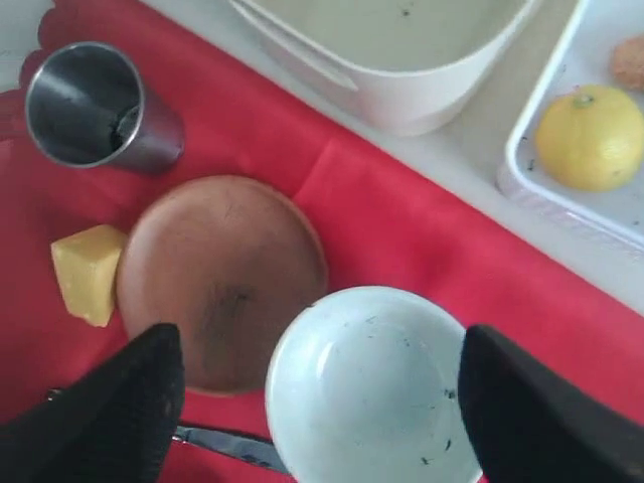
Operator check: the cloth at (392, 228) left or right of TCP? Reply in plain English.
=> Aligning the TCP with the cloth at (392, 228) requires a shift to the right.
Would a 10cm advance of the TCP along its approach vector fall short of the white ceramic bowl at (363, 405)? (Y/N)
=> Y
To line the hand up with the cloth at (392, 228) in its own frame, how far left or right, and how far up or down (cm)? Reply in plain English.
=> To center the cloth at (392, 228) on the tool axis, the gripper moves 4.9cm right and 4.6cm down.
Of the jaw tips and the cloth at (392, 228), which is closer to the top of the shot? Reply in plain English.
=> The cloth at (392, 228) is closer to the top edge than the jaw tips.
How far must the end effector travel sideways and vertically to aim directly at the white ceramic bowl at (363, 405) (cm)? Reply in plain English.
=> In the plane at right angles to the fingers, the tool must move to align with the white ceramic bowl at (363, 405) by 2.9cm right and 15.1cm down.
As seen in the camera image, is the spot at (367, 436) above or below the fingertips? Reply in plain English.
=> The spot at (367, 436) appears below the fingertips in the camera image.
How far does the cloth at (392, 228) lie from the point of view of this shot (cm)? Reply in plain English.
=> In camera coordinates, the cloth at (392, 228) has a depth of 33.0cm.
